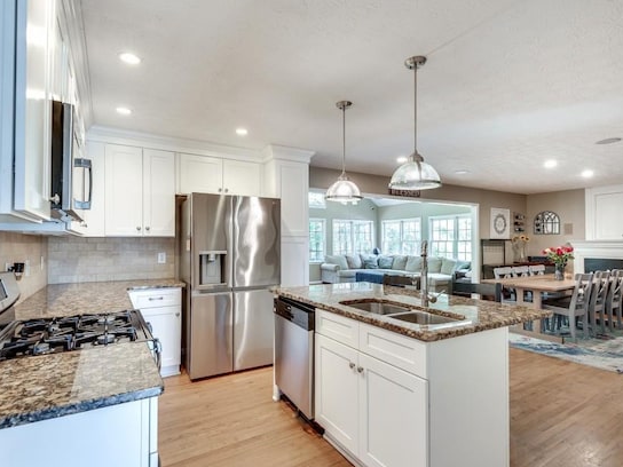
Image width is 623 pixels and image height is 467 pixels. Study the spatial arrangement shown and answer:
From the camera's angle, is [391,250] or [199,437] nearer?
[199,437]

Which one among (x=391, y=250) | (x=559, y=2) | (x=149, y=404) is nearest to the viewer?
(x=149, y=404)

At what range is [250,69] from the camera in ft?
7.35

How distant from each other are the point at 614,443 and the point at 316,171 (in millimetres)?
3935

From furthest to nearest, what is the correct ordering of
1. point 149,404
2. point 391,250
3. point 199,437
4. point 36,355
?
point 391,250
point 199,437
point 36,355
point 149,404

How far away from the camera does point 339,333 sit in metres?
2.14

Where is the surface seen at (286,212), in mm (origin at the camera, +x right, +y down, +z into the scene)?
(-280, -241, 4039)

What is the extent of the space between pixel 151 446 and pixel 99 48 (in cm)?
204

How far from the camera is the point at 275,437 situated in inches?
92.9

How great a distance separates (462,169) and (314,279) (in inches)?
229

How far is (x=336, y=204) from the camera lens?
10777mm

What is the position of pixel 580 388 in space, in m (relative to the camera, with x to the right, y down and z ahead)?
(2.37, 1.37, 3.13)

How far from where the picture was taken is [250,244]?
3.61 m

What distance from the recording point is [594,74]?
2274 millimetres

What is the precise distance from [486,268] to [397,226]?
4.13m

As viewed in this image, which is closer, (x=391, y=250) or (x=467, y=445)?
(x=467, y=445)

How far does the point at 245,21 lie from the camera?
5.77 feet

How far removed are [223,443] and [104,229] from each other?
2.23 m

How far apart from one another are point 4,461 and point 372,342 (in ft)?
4.86

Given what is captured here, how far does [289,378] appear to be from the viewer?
268 centimetres

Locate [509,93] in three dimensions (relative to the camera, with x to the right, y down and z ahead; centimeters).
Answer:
(143, -101, 257)

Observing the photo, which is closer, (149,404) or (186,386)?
(149,404)

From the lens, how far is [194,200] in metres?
3.34
